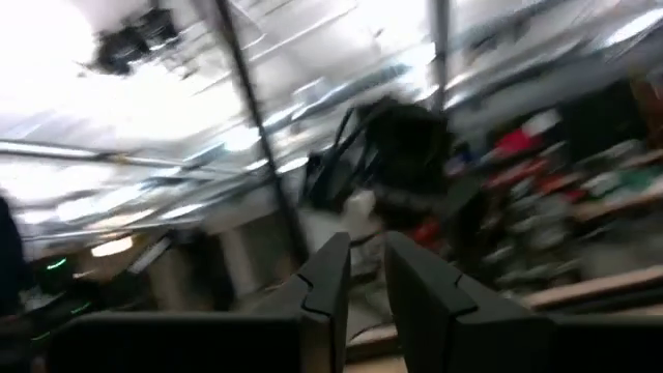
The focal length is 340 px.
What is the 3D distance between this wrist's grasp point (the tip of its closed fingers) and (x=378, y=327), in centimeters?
86.3

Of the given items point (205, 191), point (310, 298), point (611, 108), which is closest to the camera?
point (310, 298)

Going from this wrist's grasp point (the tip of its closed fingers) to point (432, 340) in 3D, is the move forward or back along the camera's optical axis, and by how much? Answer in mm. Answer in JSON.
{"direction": "back", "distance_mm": 40}

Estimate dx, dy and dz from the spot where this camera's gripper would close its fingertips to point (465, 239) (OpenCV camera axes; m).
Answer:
(0.093, 0.021, 0.151)

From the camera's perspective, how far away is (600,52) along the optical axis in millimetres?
3925

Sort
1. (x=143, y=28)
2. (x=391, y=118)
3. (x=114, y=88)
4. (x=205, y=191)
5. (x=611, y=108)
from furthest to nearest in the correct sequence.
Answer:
(x=205, y=191) → (x=611, y=108) → (x=114, y=88) → (x=143, y=28) → (x=391, y=118)

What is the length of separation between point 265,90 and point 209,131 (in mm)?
887

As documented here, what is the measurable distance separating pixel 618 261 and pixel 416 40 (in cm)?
300.3

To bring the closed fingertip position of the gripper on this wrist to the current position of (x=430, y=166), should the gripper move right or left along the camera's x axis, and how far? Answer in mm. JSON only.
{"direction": "right", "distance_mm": 77}

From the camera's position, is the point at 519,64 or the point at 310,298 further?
the point at 519,64

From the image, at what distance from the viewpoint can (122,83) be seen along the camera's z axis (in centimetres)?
296.2

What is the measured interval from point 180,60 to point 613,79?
4681 mm

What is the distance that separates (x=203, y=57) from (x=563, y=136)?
407.3 centimetres

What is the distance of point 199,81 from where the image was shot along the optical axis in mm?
3293

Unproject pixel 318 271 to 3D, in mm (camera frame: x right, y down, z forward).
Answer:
(-3, 19, 75)

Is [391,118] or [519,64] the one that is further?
[519,64]

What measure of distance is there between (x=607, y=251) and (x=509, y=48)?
2573 millimetres

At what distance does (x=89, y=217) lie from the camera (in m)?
4.555

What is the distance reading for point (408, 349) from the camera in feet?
0.277

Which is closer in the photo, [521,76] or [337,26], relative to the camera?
[337,26]

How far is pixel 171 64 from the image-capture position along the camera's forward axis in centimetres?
287.1

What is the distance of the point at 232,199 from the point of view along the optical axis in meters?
4.931

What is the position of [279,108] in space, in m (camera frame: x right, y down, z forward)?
(-0.668, -1.003, 4.184)

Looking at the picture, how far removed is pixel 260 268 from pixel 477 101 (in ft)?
12.065

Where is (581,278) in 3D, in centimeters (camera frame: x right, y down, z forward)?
(146.2, 52.5, 195.1)

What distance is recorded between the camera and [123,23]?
7.927 feet

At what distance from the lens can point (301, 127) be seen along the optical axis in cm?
439.3
